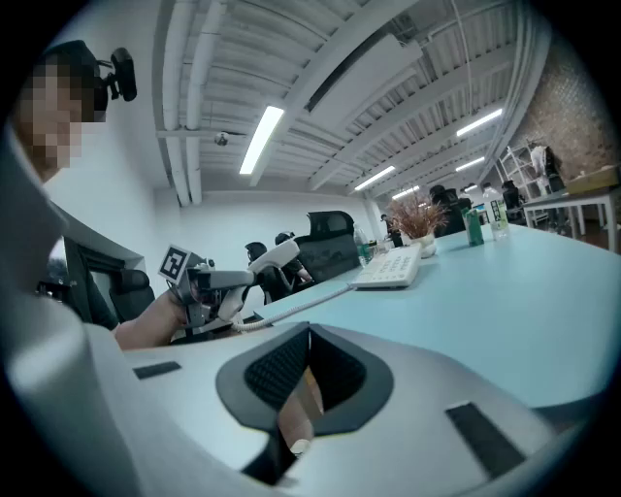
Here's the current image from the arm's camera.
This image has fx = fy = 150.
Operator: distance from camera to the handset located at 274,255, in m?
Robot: 0.25 m
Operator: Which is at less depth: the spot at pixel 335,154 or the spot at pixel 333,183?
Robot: the spot at pixel 335,154
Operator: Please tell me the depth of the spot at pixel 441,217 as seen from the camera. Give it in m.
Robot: 0.43 m
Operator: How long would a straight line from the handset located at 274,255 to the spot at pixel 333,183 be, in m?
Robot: 4.28 m
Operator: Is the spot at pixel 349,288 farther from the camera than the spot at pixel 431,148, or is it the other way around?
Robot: the spot at pixel 431,148
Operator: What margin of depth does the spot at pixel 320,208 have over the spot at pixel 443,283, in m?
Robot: 3.46 m
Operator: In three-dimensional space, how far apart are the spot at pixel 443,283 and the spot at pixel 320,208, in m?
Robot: 3.64 m
